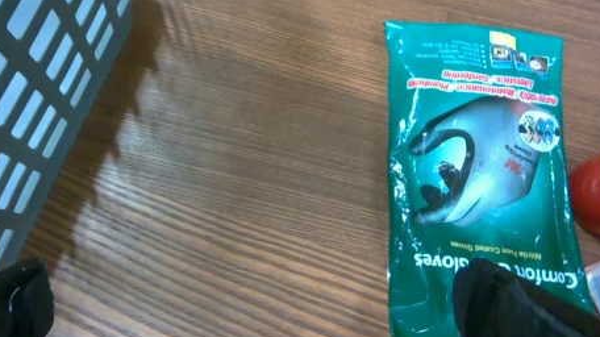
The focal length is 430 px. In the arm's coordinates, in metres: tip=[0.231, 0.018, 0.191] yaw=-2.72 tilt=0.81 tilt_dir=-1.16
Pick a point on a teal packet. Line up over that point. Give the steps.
Teal packet: at (478, 174)
Spot straight below the gripper: (253, 285)
Offset right in the image ≈ 0.157 m
Offset up in the image ≈ 0.074 m
Image right, in the arm's axes = (cos(yaw), sin(yaw)) = (cos(-2.72), sin(-2.72)) = (-0.912, -0.409)
Image up, in the arm's axes = (-sin(yaw), cos(yaw)) = (0.409, -0.912)
Move = offset right · image right + offset up · image up = 0.157 · (-0.912, -0.409) + 0.074 · (0.409, -0.912) = (-0.113, -0.132) m
New position = tip + move = (0.231, 0.018) + (-0.113, -0.132) = (0.118, -0.114) m
Distance to move = √((-0.113)² + (-0.132)²) = 0.174 m
Lined up already (within 0.02 m)? 0.174 ≥ 0.02, so no
